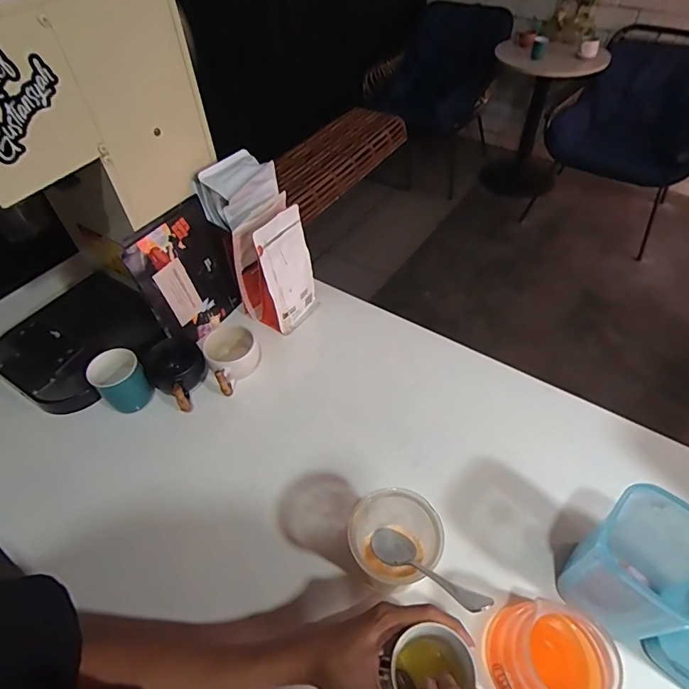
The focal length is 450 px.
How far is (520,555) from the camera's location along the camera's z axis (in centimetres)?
50.3

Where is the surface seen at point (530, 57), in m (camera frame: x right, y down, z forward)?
(0.776, -1.201, 1.881)

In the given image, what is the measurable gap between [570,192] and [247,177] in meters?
1.854

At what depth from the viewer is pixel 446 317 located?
6.271ft

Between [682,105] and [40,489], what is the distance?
91.52 inches

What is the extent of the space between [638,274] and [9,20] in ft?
7.082

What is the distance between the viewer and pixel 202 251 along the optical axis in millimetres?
663

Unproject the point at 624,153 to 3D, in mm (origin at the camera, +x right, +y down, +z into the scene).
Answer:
(1168, -798, 1876)

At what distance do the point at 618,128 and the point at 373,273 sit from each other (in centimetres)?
118.7

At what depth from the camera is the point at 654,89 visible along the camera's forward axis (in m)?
1.786

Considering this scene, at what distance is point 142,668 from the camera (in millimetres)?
394

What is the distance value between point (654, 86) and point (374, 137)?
1.121 metres

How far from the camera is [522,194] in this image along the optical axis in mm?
2092

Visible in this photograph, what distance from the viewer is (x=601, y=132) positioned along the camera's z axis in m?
1.936

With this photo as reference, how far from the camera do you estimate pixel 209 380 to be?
668mm

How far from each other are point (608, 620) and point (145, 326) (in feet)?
2.185

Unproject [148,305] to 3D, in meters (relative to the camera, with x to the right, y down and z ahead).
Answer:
(-0.285, -0.056, 0.654)

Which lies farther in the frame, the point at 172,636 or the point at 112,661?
the point at 172,636

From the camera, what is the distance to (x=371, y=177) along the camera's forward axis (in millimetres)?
2209

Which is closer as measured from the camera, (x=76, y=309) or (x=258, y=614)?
(x=258, y=614)

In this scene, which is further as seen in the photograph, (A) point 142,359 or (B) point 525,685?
(A) point 142,359

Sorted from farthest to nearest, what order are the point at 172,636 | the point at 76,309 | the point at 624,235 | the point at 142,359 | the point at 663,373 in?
the point at 624,235
the point at 663,373
the point at 76,309
the point at 142,359
the point at 172,636

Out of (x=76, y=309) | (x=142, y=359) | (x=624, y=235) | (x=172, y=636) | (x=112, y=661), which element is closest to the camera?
(x=112, y=661)
